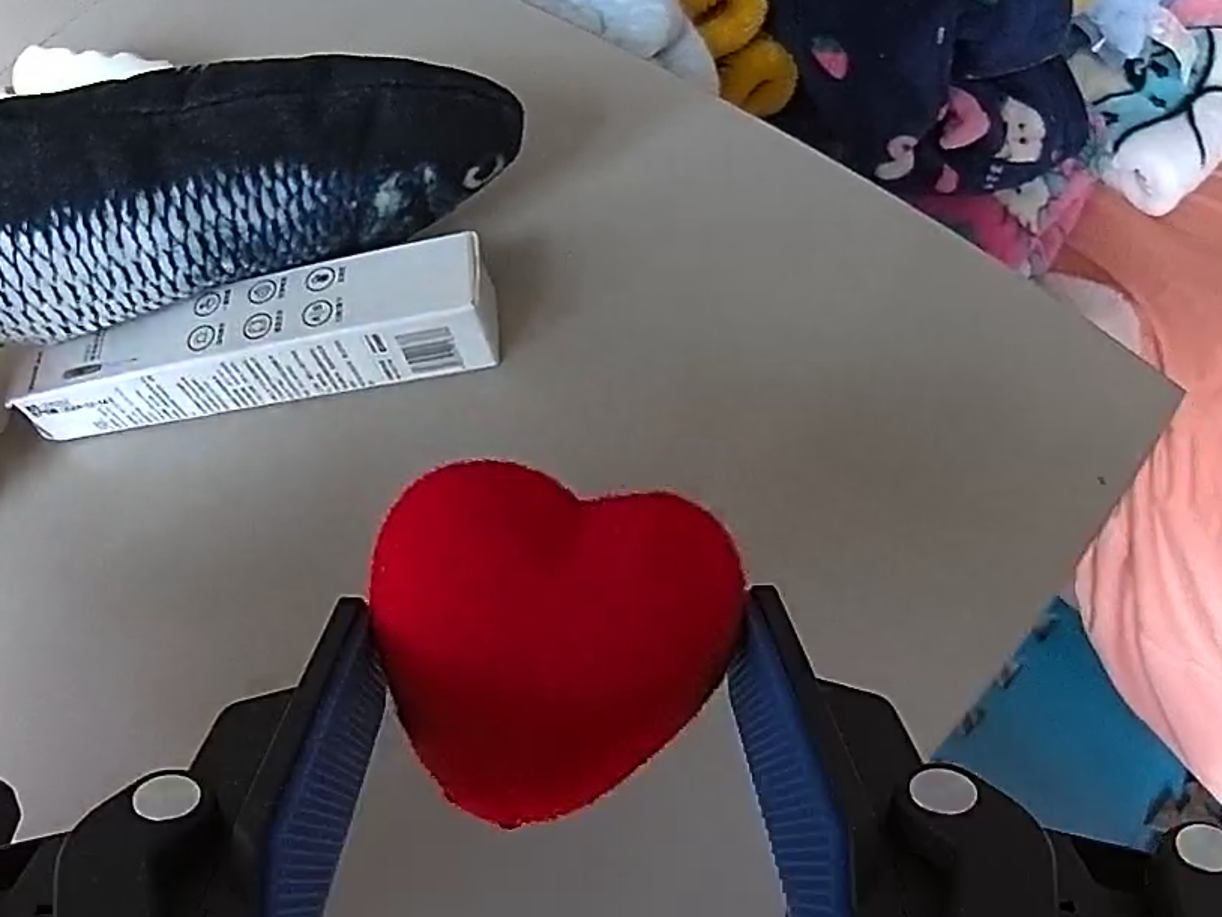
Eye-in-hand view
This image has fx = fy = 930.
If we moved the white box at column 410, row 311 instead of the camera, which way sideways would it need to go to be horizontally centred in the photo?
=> right
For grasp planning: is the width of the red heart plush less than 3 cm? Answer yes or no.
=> no
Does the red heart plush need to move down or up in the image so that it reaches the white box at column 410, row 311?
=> up
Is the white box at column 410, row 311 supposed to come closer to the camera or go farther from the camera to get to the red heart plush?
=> closer
